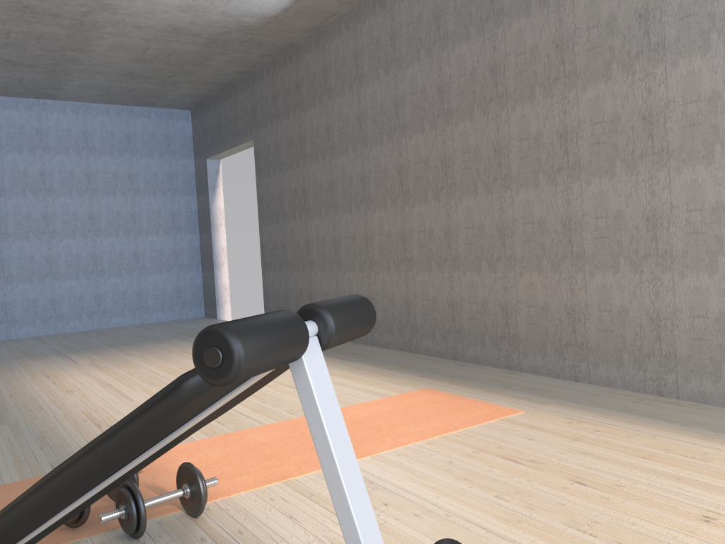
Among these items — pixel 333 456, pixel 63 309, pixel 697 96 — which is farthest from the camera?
pixel 63 309

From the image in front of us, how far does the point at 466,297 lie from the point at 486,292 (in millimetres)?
192

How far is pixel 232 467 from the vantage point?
2.46 meters

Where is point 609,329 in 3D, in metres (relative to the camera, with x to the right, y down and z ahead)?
(1.32, 0.31, 3.35)

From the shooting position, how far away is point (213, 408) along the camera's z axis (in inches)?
42.2

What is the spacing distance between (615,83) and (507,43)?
2.68ft

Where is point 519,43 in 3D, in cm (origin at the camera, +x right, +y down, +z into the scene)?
(93, -135, 372)

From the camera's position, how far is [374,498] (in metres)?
2.09

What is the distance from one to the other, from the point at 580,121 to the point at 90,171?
6.22 metres

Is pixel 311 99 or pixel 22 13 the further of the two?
pixel 311 99

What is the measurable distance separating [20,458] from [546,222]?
9.61ft

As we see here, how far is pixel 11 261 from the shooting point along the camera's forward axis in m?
7.20

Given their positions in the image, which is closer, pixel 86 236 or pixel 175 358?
pixel 175 358

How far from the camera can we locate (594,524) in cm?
181

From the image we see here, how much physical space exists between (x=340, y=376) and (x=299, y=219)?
94.5 inches

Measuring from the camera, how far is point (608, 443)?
8.19ft

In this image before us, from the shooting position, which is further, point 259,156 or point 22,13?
point 259,156

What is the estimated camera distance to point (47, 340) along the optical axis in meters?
6.89

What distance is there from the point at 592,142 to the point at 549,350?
47.6 inches

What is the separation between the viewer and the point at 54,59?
235 inches

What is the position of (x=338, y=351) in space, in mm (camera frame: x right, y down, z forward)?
(-190, 640, 5042)

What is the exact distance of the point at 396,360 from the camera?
453 cm

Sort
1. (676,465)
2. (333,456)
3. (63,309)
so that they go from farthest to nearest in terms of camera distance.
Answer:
(63,309) > (676,465) > (333,456)
